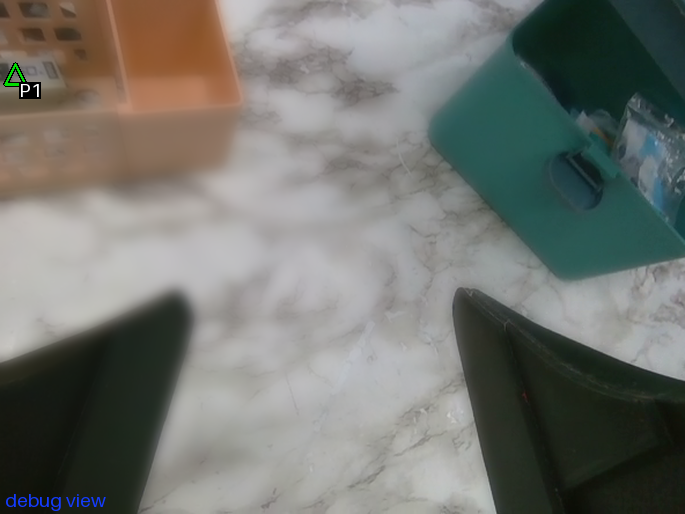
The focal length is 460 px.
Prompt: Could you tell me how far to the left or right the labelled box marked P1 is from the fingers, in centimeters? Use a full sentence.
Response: The off-center distance of the labelled box marked P1 from the gripper centerline is 18.9 cm to the left.

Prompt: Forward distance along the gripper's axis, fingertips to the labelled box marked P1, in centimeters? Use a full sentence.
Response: For the fingertips to be even with the labelled box marked P1, the arm must advance 17.1 cm.

